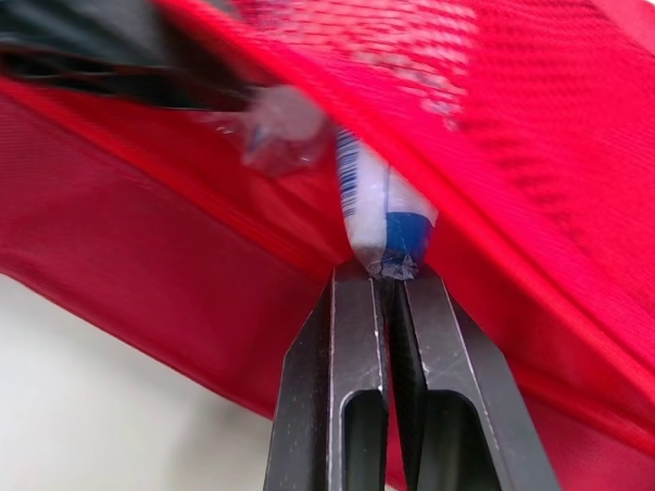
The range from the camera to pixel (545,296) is 7.7 cm.
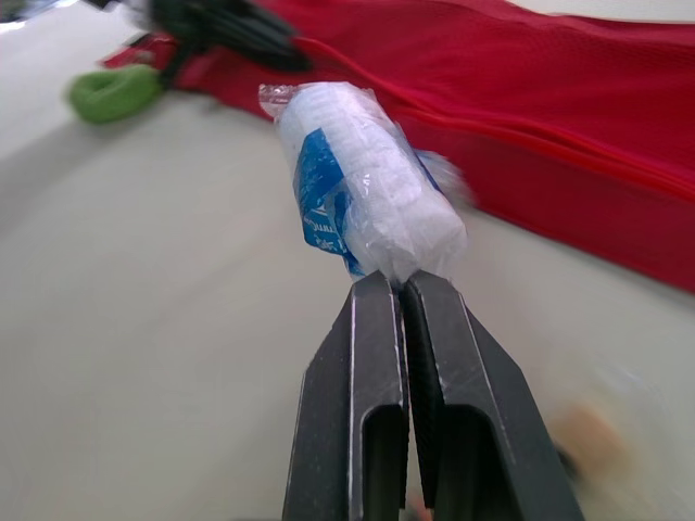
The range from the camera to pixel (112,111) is 32.3 cm.
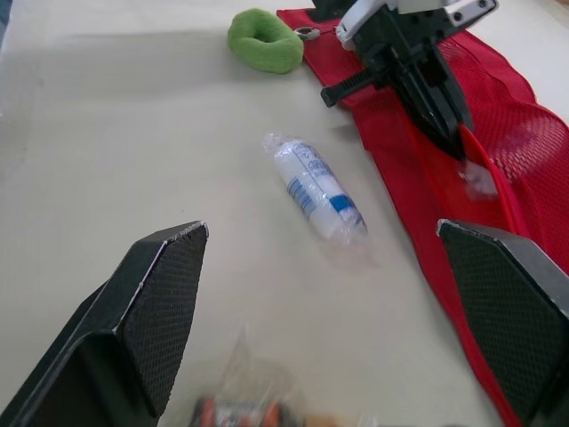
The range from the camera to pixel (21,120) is 23.3 cm.
